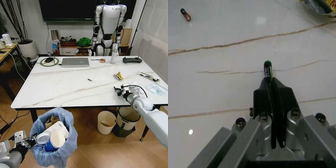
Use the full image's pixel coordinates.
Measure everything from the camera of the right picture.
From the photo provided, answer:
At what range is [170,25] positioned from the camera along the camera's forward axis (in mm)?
219

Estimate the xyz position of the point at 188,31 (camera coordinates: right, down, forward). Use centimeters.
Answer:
(-11.0, -6.8, 20.1)

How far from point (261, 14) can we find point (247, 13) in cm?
2.6

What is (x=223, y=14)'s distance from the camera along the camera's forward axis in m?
0.22

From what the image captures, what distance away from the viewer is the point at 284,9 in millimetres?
202

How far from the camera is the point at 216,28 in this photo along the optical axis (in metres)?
0.20

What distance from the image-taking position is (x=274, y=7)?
20.8 cm

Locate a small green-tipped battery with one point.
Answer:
(267,70)

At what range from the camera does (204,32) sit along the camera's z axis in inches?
7.72

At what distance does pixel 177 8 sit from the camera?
256 millimetres

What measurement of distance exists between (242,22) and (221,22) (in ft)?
0.13

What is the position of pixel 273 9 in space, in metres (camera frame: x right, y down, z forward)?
(0.038, -0.101, 0.204)

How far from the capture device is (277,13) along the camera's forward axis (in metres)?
0.20

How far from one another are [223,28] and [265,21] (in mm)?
72

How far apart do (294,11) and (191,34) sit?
18.0 cm
